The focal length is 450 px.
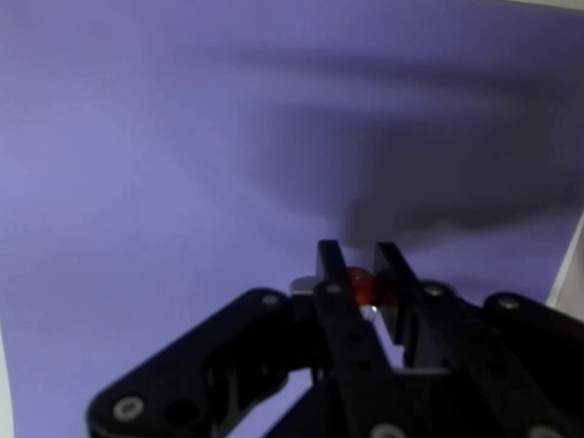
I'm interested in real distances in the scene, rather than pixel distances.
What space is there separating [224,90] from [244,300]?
0.093m

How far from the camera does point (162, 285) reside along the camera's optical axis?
0.211 metres

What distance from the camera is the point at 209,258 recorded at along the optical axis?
0.204 metres

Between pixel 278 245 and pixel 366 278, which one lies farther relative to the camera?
pixel 278 245

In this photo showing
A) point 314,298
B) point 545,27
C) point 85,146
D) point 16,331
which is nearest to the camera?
point 314,298

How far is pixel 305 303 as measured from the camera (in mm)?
129

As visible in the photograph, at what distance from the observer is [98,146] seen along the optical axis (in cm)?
18.7

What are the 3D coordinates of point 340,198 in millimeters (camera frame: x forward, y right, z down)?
(189, 20, -9)

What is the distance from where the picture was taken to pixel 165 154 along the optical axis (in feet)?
0.612

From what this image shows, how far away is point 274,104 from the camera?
17.6 centimetres

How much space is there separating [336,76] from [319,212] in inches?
2.20

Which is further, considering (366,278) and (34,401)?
(34,401)

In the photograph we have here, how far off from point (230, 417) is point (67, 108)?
0.473 ft

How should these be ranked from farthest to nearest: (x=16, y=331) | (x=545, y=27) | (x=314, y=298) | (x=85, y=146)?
1. (x=16, y=331)
2. (x=85, y=146)
3. (x=545, y=27)
4. (x=314, y=298)

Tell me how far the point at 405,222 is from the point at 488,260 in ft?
0.132

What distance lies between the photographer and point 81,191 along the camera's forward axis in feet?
0.642

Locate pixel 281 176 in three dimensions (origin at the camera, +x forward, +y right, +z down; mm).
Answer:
(187, -4, -18)

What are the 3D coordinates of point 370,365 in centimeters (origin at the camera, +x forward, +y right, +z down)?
(8.9, 1.6, 2.9)

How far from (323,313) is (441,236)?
0.324ft

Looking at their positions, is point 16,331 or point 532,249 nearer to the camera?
point 532,249

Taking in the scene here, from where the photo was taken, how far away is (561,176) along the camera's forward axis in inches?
7.07

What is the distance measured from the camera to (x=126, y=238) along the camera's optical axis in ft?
0.666
